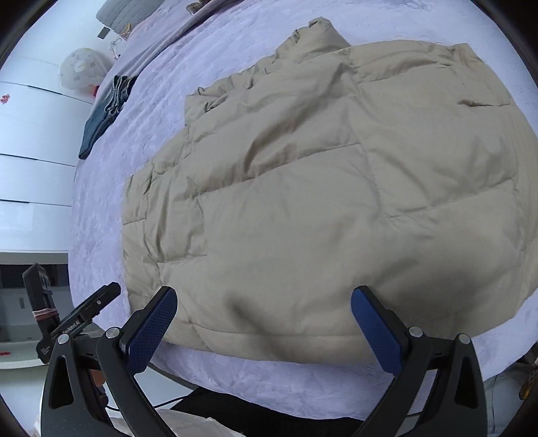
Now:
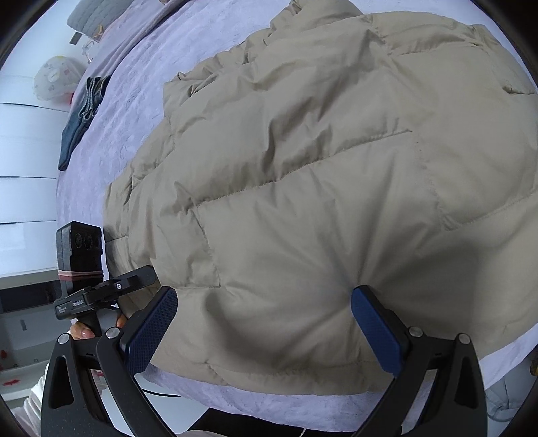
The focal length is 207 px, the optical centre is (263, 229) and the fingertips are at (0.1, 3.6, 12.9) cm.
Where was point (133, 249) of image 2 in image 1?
[149, 229]
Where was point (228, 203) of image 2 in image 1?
[220, 193]
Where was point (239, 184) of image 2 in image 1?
[229, 180]
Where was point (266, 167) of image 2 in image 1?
[246, 168]
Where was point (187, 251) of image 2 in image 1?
[189, 227]
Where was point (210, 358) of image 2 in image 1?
[196, 317]
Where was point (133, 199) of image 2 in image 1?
[153, 190]
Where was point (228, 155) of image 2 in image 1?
[223, 159]
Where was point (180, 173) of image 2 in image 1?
[191, 170]
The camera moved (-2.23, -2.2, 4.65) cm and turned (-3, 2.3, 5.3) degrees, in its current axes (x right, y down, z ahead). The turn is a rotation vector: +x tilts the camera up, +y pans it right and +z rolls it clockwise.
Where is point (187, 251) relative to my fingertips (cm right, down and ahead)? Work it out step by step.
Same point in image 1: (189, 227)
Lens distortion: small
Corrected for the turn = (189, 227) rotated by (3, -2.3, -5.3) degrees = (179, 223)
Shift in y = 223 - 251 = -28 px
Pixels from centre = 223 - 229 = -6 px
Depth = (focal length * move down - pixels from centre * move ahead) / shift = (207 * (-2.2) - (-6) * 4.65) / (-28) = (-455.4 - (-27.9)) / (-28) = -427.5 / (-28) = 15.3 cm
Right of the camera ≈ -5.9 cm
Down from the camera ≈ 1.7 cm
From the fingertips = (right, down, depth) - fingertips = (-5.9, 1.7, 15.3) - (0.1, 3.6, 12.9) = (-6.0, -1.9, 2.4) cm
If I closed now, would that point be between the fingertips? no
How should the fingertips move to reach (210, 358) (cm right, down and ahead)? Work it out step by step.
Same point in image 1: (196, 317)
Lens distortion: too large to triangulate
Depth ≈ 14.4 cm
Right of the camera ≈ -4.4 cm
Down from the camera ≈ 10.7 cm
From the fingertips = (right, down, depth) - fingertips = (-4.4, 10.7, 14.4) - (0.1, 3.6, 12.9) = (-4.5, 7.1, 1.5) cm
If I closed now, would that point be between the fingertips? no
